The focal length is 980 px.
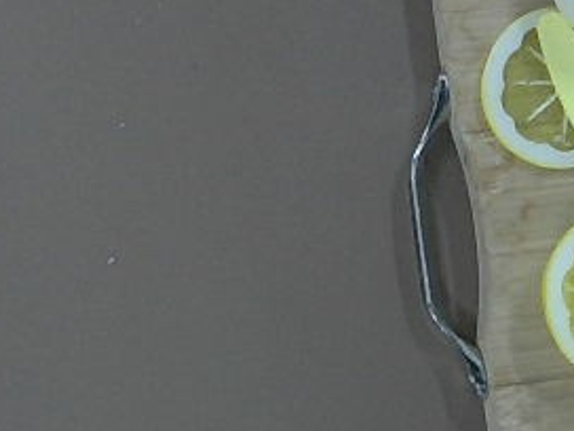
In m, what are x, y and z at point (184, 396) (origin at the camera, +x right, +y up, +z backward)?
(-0.036, -0.064, -0.360)

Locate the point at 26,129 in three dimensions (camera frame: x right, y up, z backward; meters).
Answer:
(-0.094, 0.031, -0.361)

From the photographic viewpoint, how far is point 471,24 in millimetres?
351

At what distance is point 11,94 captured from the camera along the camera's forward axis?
0.361m

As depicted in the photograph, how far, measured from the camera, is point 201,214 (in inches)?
14.26

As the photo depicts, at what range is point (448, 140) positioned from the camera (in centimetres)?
36.4

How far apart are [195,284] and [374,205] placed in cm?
7.1

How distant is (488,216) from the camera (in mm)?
349

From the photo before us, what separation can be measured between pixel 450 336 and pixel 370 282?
35 millimetres

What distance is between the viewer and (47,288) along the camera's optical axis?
35.9 cm

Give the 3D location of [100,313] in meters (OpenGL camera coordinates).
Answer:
(-0.066, -0.035, -0.360)

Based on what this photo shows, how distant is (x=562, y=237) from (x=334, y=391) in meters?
0.099

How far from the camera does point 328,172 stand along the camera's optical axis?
0.364 meters

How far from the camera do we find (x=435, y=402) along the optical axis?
1.189 ft

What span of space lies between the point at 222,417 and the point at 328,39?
0.143 meters

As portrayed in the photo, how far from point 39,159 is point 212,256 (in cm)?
7.2

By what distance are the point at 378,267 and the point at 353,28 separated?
3.55 inches

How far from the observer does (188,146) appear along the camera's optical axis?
14.29 inches
